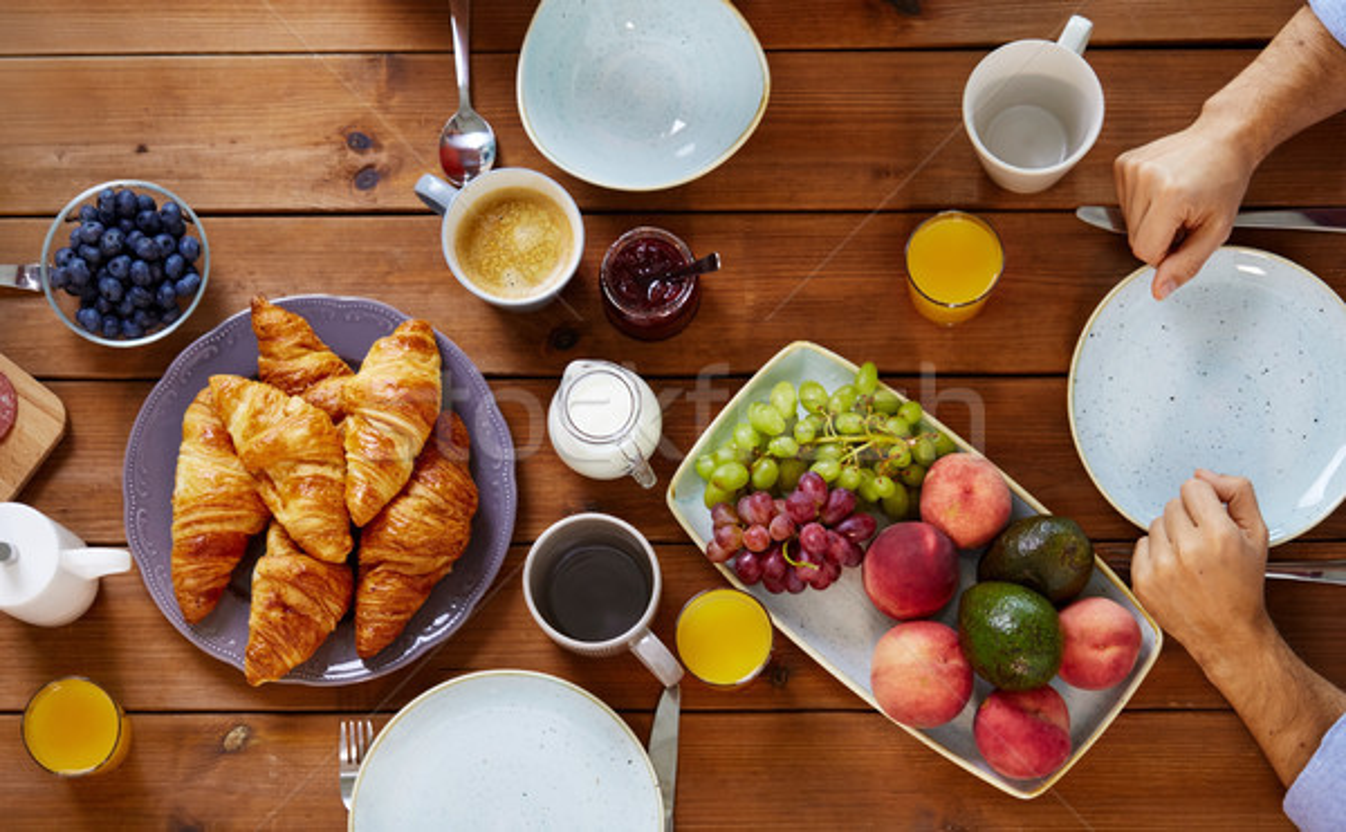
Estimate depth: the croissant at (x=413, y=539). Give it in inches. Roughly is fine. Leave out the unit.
37

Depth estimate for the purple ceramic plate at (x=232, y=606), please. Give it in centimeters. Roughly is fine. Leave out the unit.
98

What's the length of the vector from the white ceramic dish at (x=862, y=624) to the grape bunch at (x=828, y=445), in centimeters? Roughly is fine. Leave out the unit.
12

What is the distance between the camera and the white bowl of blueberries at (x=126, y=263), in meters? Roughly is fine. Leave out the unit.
0.99

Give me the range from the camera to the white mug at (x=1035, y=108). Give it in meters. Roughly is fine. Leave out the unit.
1.02

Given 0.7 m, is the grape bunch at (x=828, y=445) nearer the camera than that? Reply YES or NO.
NO.

